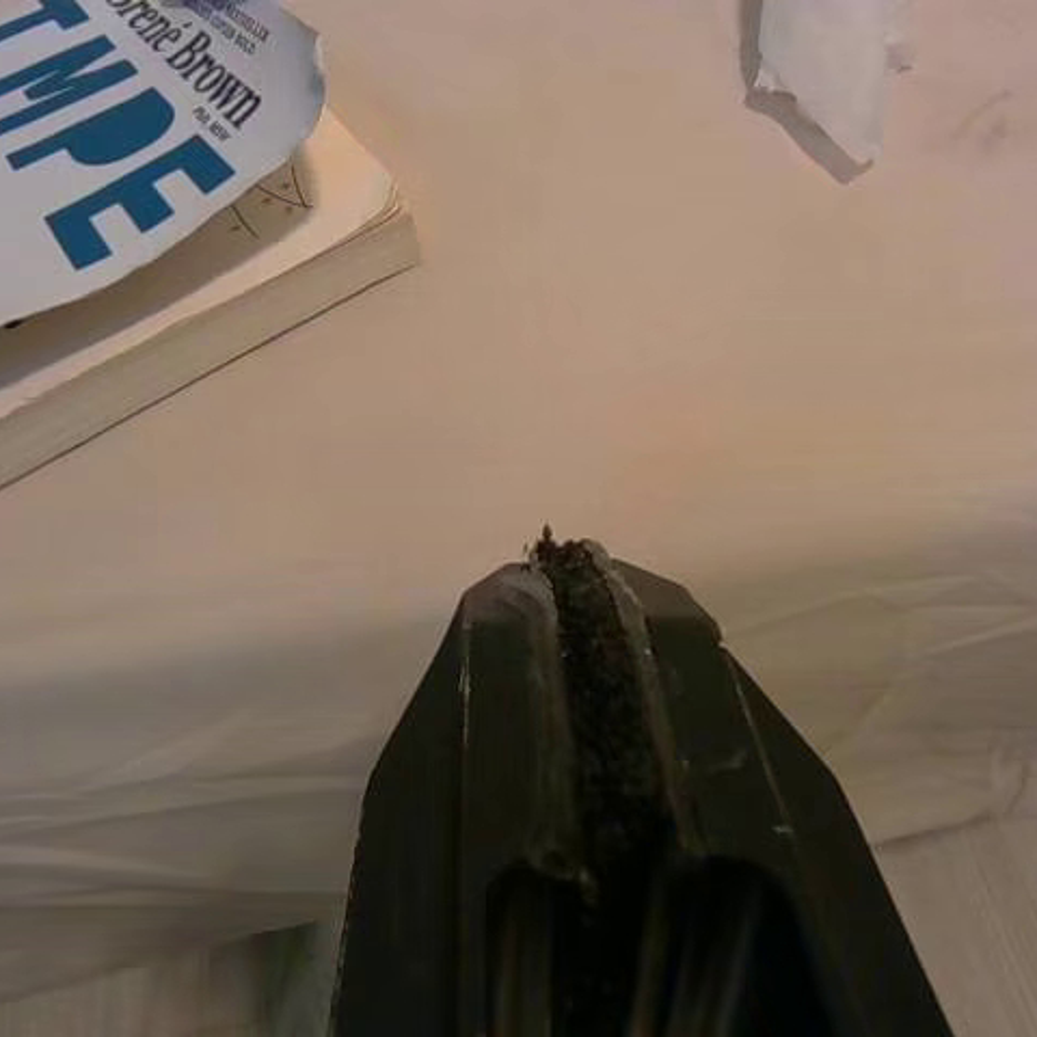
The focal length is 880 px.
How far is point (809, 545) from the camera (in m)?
0.161
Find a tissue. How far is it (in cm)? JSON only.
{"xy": [830, 55], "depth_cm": 20.6}
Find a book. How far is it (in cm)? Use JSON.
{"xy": [14, 130], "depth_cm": 18.7}
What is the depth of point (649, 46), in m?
0.213
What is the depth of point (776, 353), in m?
0.172
